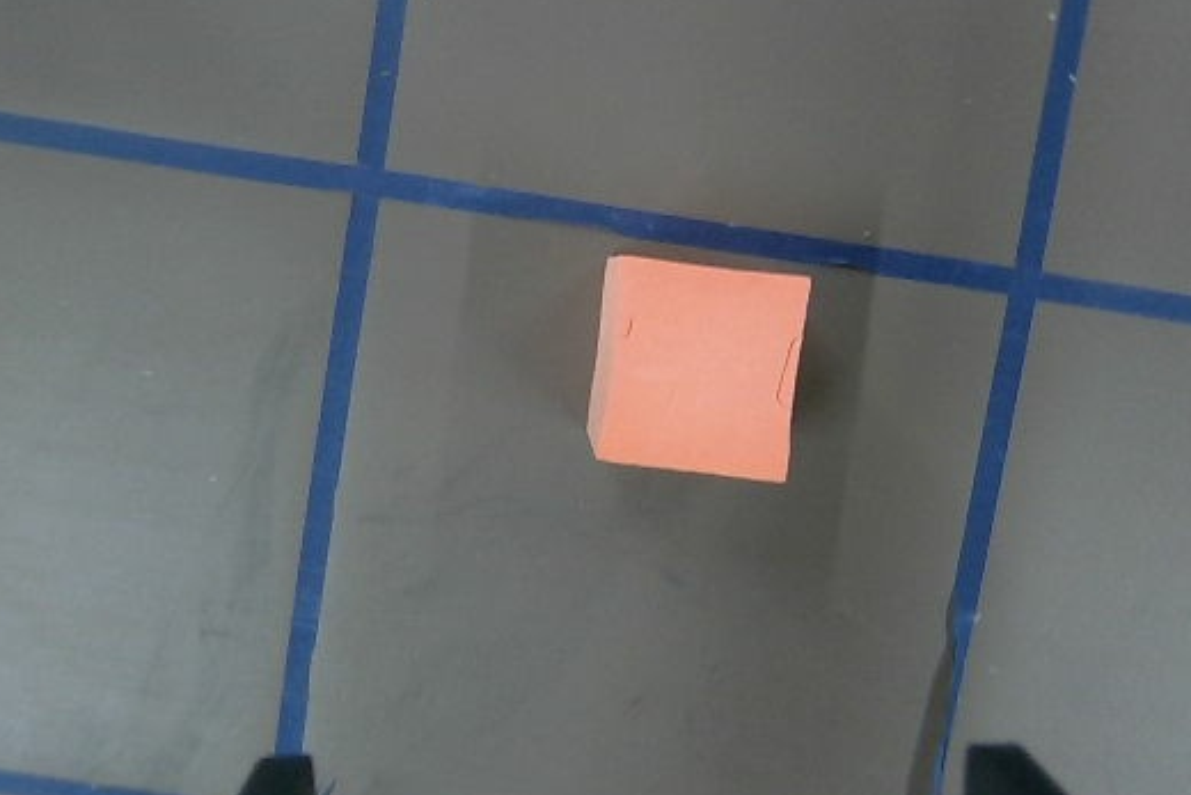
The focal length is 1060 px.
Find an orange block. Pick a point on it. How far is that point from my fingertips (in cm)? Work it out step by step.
Where the fingertips would meet: pixel (633, 776), depth ~ 16.0 cm
Orange block: pixel (702, 367), depth ~ 31.8 cm
Forward = object depth - fingertip depth = 31.8 - 16.0 = 15.8 cm
Right of the fingertips ~ 3.2 cm
Down from the fingertips ~ -6.5 cm
Straight-line distance = sqrt(forward**2 + right**2 + down**2) = sqrt(15.8**2 + 3.2**2 + (-6.5)**2) = 17.4 cm
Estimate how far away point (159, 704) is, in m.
0.390
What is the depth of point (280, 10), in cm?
36.4
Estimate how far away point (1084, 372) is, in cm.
37.8
